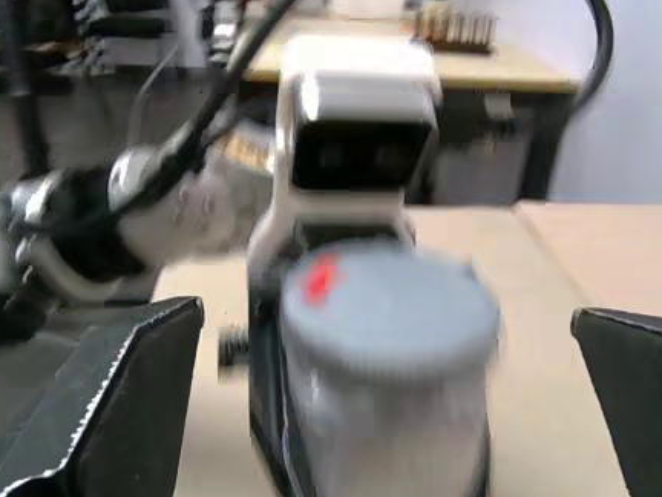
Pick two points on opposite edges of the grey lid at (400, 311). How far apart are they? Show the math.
Real size ≈ 4.7 cm
Edge pixels: (281, 304), (500, 317)
Size in pixels = √((500 − 281)² + (317 − 304)²) = 219 px
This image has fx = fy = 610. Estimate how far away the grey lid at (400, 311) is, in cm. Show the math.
Depth = focal length × real size ÷ size in pixels = 610 × 4.7 ÷ 219 = 13.1 cm
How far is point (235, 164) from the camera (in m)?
0.276
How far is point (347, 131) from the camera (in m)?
0.174
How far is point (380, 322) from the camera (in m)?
0.121
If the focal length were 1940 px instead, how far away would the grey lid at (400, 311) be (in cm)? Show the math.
Depth = focal length × real size ÷ size in pixels = 1940 × 4.7 ÷ 219 = 41.6 cm
